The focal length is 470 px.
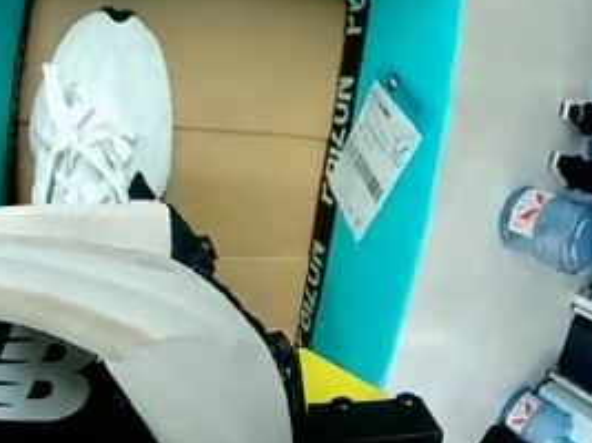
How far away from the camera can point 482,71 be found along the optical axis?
1471 millimetres

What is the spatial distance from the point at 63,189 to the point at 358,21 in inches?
10.78

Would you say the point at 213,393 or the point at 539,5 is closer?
the point at 213,393

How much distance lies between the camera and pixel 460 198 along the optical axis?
62.50 inches

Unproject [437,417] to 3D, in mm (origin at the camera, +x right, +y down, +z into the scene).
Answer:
(668, 926, 1983)

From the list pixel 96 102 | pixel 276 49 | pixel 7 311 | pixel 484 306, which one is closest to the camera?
pixel 7 311

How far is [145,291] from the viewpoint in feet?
0.250

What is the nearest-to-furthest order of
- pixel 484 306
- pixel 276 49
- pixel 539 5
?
pixel 276 49
pixel 539 5
pixel 484 306

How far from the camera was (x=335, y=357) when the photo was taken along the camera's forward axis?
399 millimetres

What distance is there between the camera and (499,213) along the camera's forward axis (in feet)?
5.626

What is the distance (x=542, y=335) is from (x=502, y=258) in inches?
29.41

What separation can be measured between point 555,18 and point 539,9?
4.67 inches

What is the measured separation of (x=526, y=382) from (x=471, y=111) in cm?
164.6

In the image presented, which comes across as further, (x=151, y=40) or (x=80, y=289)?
(x=151, y=40)

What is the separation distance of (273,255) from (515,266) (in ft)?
5.717

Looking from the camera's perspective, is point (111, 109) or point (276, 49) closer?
point (111, 109)

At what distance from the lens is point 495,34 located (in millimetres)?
1453

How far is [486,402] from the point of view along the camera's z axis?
7.013 feet

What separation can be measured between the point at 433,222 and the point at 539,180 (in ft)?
2.026

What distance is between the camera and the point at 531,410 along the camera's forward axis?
2134 millimetres

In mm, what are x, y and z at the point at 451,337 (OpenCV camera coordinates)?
(640, 486, 1814)

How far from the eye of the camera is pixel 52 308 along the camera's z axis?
66 mm

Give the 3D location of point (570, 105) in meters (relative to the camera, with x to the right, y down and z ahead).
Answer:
(1.182, -0.469, 1.698)
